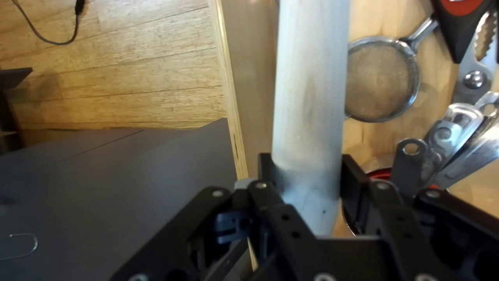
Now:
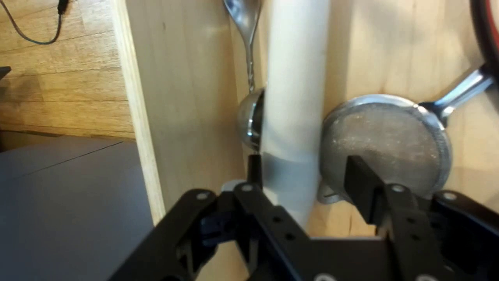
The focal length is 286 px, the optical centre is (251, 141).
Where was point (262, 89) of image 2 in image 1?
hidden
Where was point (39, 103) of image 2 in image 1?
[58, 101]
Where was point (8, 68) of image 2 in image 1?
[29, 69]
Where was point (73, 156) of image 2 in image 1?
[100, 144]
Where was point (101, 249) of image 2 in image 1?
[152, 201]
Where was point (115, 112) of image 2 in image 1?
[133, 104]
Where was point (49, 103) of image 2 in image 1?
[68, 100]
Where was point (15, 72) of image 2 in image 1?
[34, 73]
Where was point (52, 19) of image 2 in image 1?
[70, 20]
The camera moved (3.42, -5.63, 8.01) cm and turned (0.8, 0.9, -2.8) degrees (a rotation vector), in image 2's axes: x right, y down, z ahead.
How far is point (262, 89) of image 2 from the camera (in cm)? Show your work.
Same point in image 1: hidden, so can't triangulate
Depth: about 18.5 cm
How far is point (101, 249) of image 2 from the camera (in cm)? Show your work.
Same point in image 1: (152, 201)
Lens distortion: small
With the camera's turn undone = (152, 201) rotated by (-0.8, -0.9, 2.8) degrees = (144, 200)
Parallax in y = 200 - 249 = -49 px
Pixels from centre = 200 - 141 = 59 px
Depth = (focal length * move down - pixels from centre * move ahead) / parallax = (286 * (-5.63) - 59 * 8.01) / (-49) = (-1610.18 - 472.59) / (-49) = -2082.77 / (-49) = 42.5 cm
